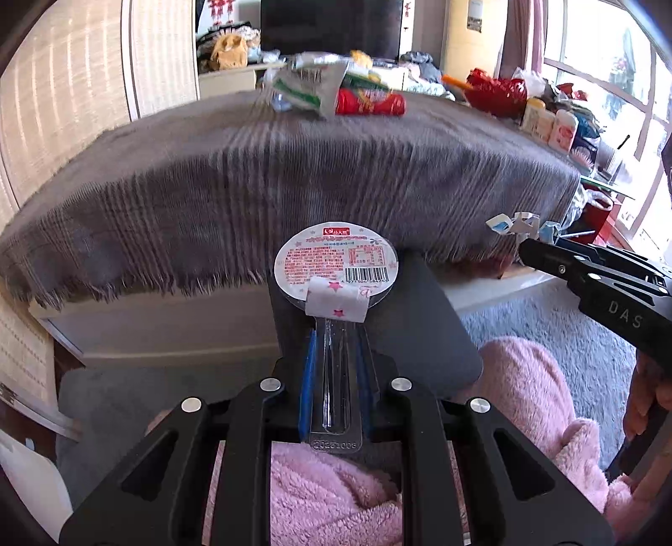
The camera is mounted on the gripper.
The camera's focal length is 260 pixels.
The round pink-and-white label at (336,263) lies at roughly 14.0 cm from the camera.
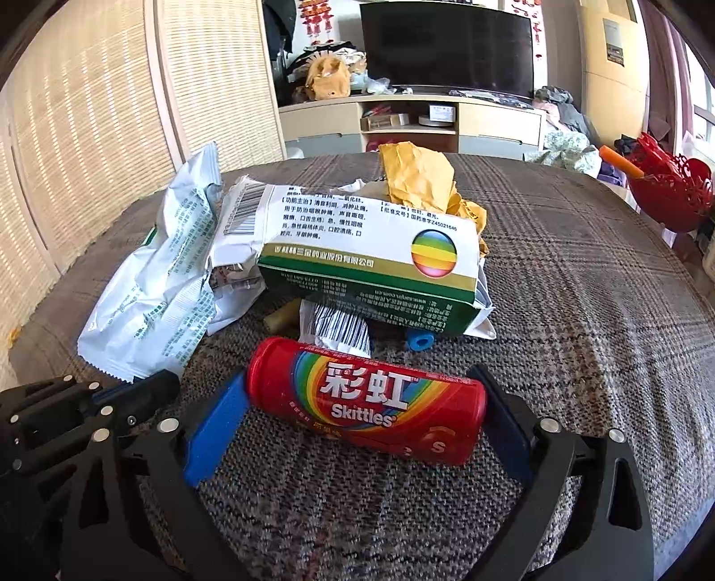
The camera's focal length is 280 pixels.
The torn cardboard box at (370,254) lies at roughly 10.6 cm from the camera.
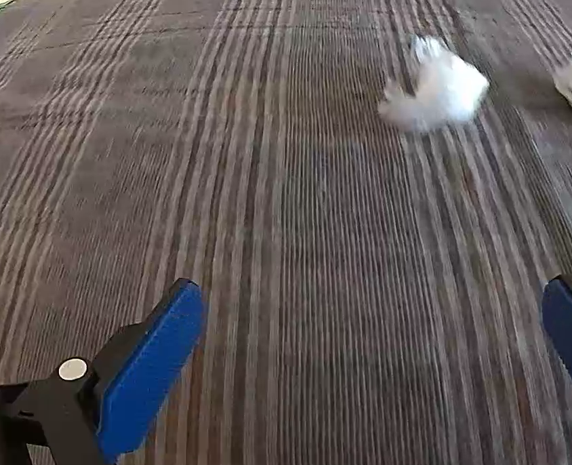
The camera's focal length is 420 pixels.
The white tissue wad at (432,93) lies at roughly 18.5 cm from the camera.
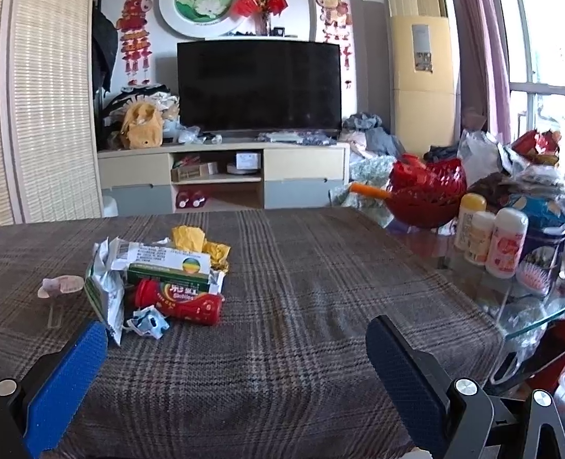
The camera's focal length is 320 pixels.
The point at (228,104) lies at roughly 187.7 cm from the camera.
